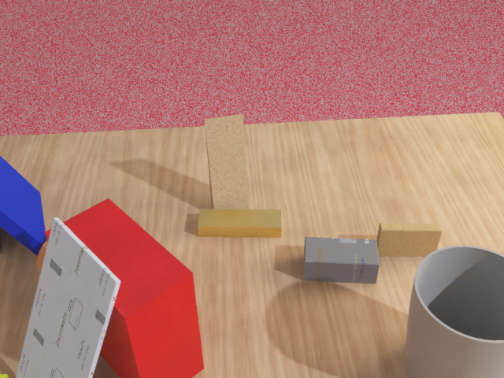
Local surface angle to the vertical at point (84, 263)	27°
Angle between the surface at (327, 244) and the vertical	90°
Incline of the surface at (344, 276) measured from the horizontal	90°
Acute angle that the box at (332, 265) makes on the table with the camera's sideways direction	4°
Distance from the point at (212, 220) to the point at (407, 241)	21 centimetres
